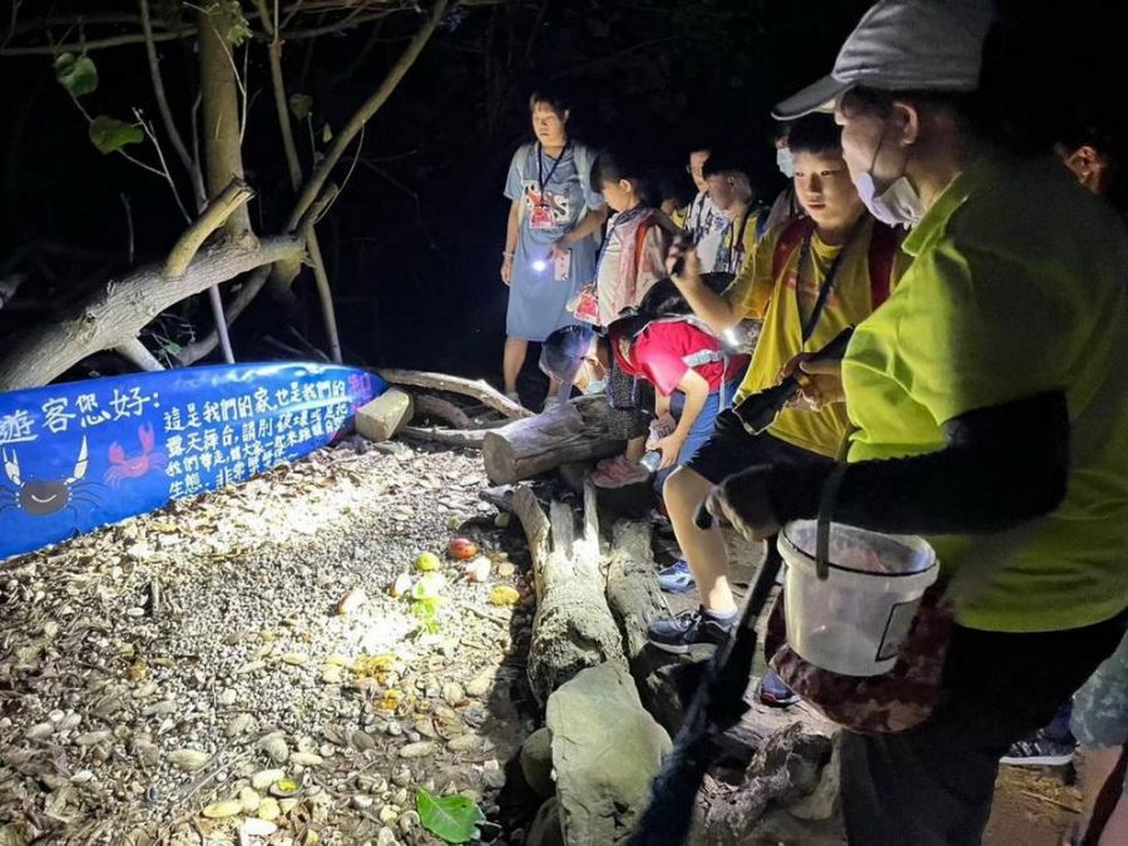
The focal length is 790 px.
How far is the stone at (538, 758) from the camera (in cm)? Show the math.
Opposite edges: (538, 728), (543, 798)
Actual size ~ 27.5 cm
Size in pixels = sqrt((543 - 538)**2 + (798 - 728)**2) = 70 px
Depth = focal length * actual size / size in pixels = 790 * 27.5 / 70 = 310.4 cm
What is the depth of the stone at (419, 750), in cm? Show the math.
Opposite edges: (398, 753), (435, 746)
Actual size ~ 15.9 cm
Size in pixels = sqrt((435 - 398)**2 + (753 - 746)**2) = 38 px
Depth = focal length * actual size / size in pixels = 790 * 15.9 / 38 = 330.6 cm
